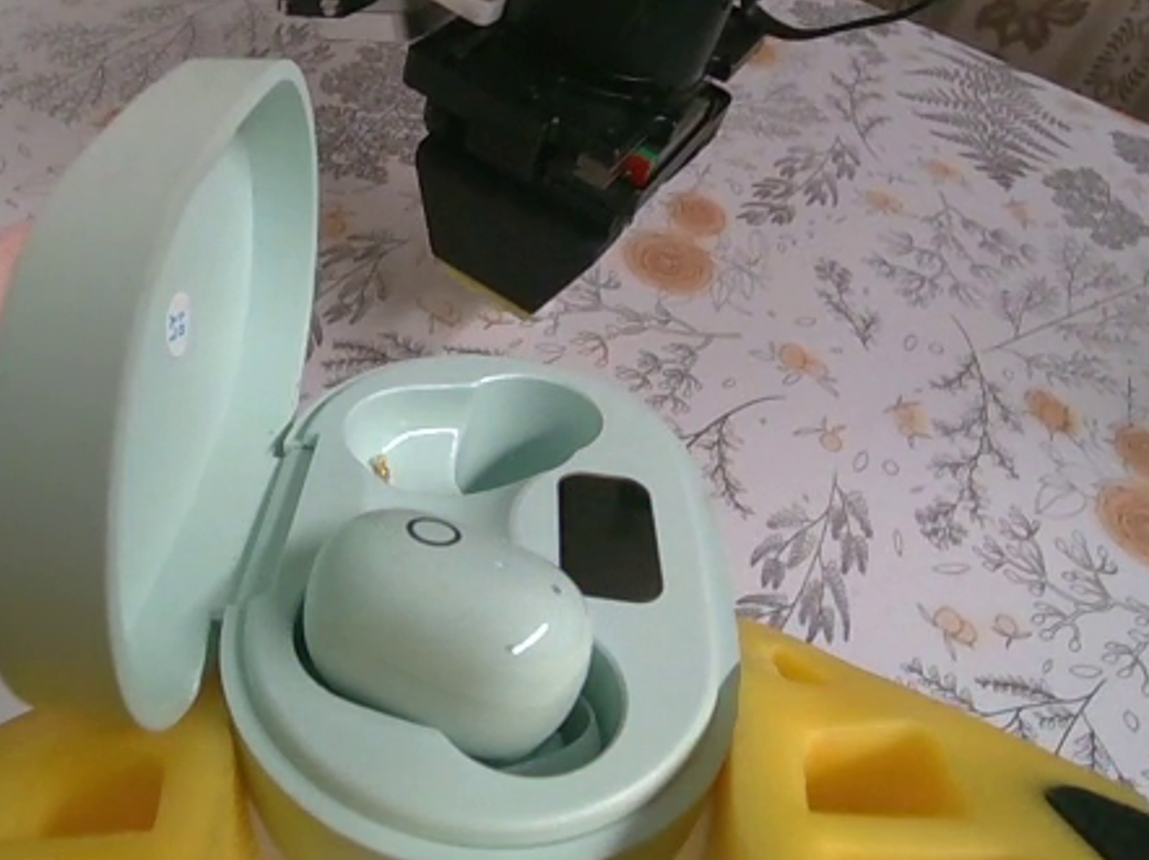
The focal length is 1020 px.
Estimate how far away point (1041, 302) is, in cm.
45.6
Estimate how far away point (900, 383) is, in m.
0.400
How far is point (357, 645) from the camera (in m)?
0.069
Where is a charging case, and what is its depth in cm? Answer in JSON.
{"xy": [157, 500], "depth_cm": 7.6}
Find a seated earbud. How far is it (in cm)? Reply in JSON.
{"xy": [440, 624], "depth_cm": 6.8}
